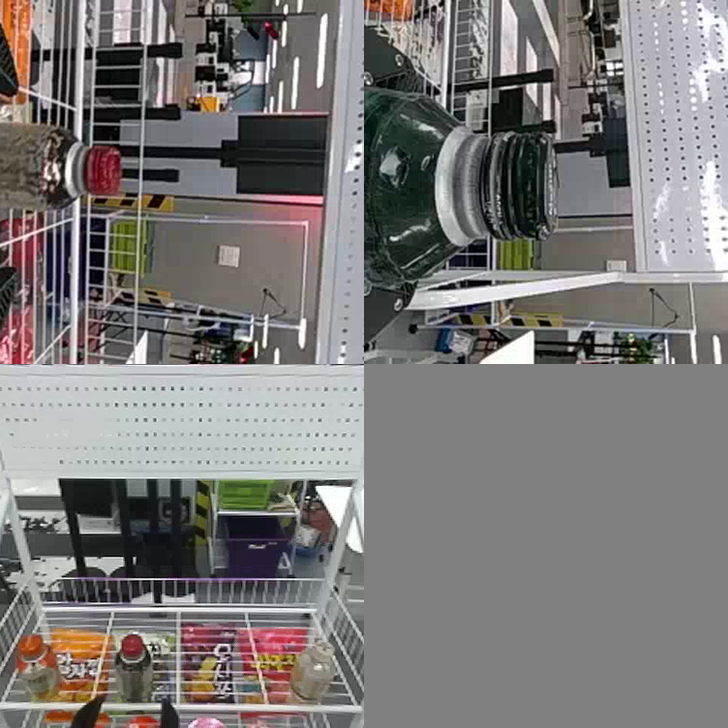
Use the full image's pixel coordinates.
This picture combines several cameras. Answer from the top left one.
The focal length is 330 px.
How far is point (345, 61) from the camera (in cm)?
39.8
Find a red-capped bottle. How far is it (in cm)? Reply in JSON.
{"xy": [14, 166], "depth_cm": 22.5}
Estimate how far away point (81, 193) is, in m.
0.244
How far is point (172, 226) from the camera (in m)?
2.125
